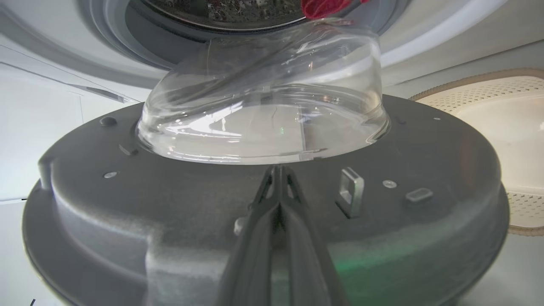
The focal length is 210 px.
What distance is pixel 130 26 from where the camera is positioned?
0.183m

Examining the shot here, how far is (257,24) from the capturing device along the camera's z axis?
30.5 centimetres

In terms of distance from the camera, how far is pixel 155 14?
0.214 metres

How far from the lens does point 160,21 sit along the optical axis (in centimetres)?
22.2

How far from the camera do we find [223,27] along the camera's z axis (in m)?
0.287

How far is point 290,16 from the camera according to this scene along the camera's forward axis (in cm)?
30.7

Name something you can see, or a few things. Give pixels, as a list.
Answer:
- glass bowl (263,106)
- metal latch hook (350,191)
- basket (488,111)

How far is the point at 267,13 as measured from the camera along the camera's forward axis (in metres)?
0.306
